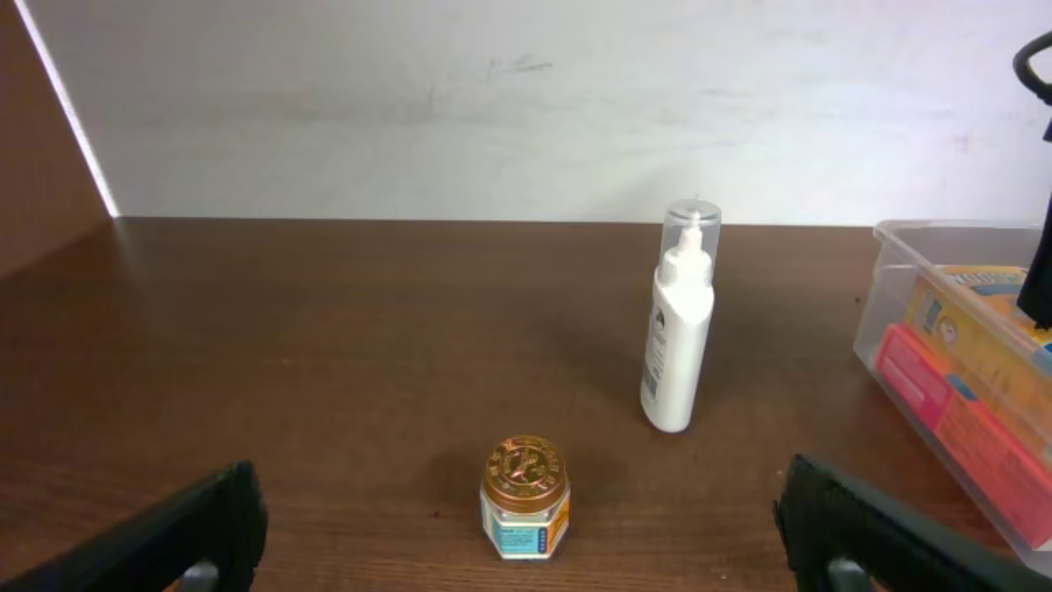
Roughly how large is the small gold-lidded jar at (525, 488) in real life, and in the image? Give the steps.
Actual size ≈ 5.9 cm
Edges: (525, 436), (525, 558)
Size in pixels = 558 - 436 = 122 px
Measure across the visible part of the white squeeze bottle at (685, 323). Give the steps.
Actual size ≈ 3.2 cm
Edges: (651, 319), (708, 326)
Size in pixels = √((708 - 651)² + (326 - 319)²) = 57 px
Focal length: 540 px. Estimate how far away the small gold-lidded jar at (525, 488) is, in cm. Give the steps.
Distance from the camera = focal length × actual size / size in pixels = 540 × 5.9 / 122 = 26.1 cm
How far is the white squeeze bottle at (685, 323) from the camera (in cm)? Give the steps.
Distance from the camera = focal length × actual size / size in pixels = 540 × 3.2 / 57 = 30.3 cm
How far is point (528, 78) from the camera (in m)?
0.558
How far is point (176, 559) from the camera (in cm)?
7.2
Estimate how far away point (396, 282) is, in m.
0.517
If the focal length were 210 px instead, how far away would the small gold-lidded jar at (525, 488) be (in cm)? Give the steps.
Distance from the camera = focal length × actual size / size in pixels = 210 × 5.9 / 122 = 10.2 cm
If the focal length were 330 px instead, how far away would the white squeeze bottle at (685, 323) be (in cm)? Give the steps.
Distance from the camera = focal length × actual size / size in pixels = 330 × 3.2 / 57 = 18.5 cm
